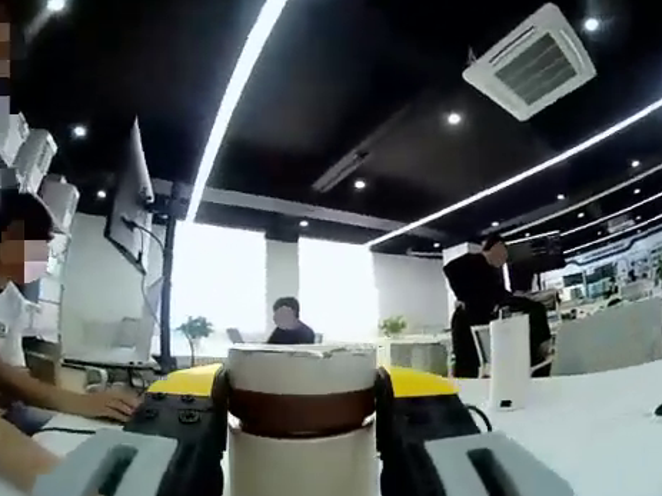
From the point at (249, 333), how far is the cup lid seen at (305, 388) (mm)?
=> They're about 4355 mm apart.
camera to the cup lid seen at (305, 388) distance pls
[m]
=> Somewhere near 0.089 m.
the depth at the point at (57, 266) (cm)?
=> Looks like 227.4 cm.
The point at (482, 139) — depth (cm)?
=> Estimated at 303.1 cm.
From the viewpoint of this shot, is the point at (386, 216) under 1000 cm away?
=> yep
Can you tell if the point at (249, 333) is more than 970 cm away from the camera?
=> nope
